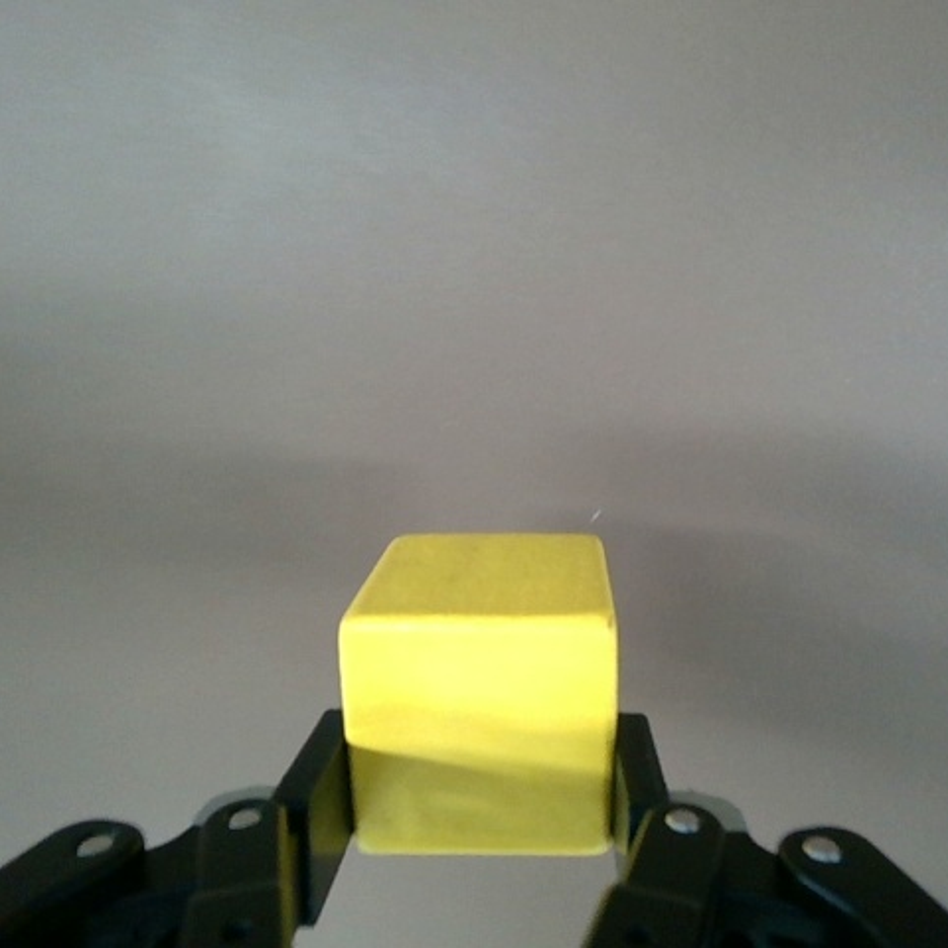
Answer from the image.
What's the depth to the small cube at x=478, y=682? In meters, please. 0.138 meters
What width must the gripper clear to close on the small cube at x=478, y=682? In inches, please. 2.0 inches
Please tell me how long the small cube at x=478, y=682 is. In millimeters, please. 71 millimeters
